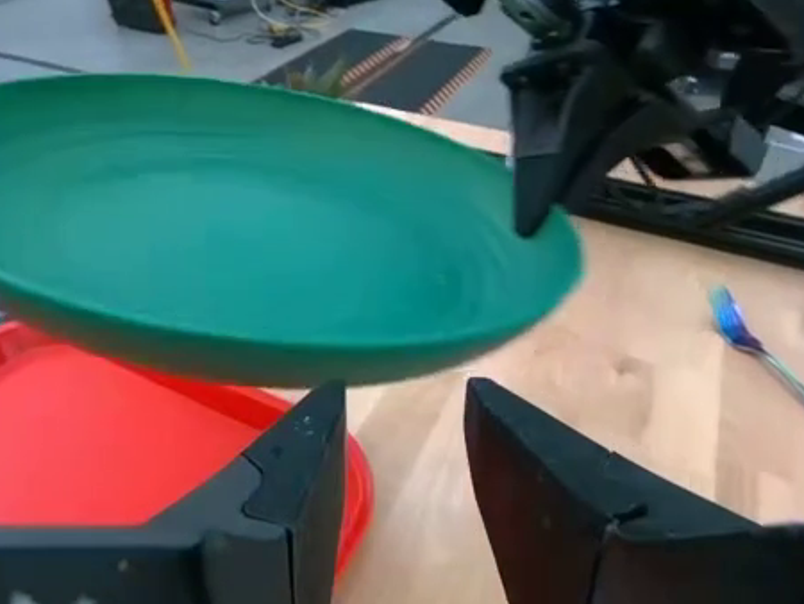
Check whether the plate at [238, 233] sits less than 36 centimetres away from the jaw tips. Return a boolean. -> True
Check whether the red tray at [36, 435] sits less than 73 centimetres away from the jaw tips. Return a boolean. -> True
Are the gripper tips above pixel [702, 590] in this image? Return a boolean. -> True
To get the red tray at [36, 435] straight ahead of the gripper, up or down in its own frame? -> Down
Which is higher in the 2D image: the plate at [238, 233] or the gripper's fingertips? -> The plate at [238, 233]
